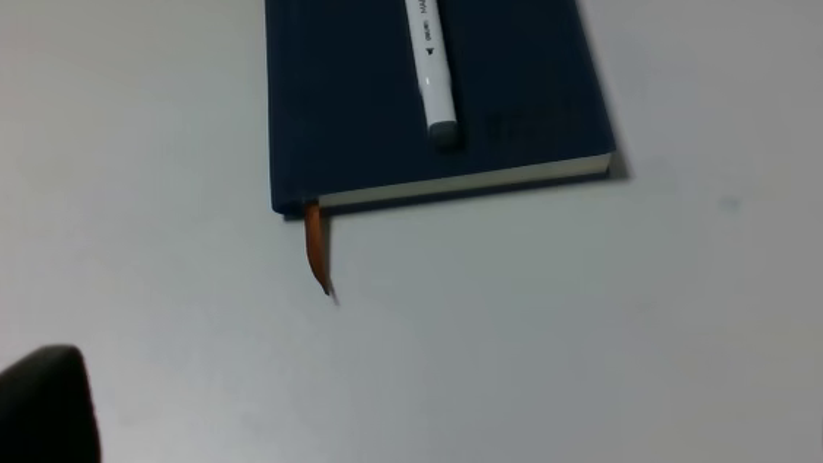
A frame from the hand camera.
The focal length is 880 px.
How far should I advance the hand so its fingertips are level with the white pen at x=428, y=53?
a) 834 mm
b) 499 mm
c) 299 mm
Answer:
c
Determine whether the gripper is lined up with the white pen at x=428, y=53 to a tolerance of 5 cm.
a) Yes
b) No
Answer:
a
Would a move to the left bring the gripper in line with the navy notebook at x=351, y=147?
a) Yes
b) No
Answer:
a
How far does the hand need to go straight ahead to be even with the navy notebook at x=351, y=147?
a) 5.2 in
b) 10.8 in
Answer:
b
